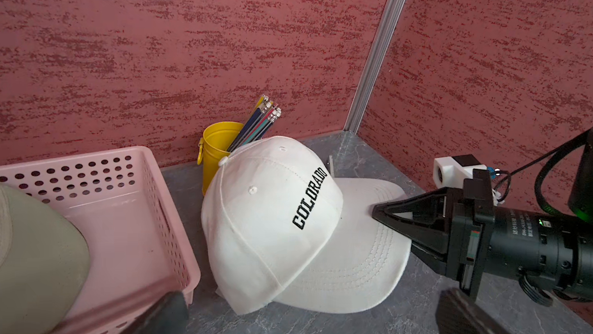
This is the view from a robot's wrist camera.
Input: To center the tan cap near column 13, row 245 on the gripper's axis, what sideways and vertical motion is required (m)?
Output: In the gripper frame, pointing the fingers straight at the tan cap near column 13, row 245 calls for a shift of 0.334 metres to the left and 0.131 metres down.
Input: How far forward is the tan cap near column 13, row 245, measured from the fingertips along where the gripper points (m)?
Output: Counting only the direction the gripper points, the tan cap near column 13, row 245 is ahead of the jaw tips by 0.157 metres.
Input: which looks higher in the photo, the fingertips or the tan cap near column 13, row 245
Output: In the photo, the tan cap near column 13, row 245 appears higher than the fingertips.
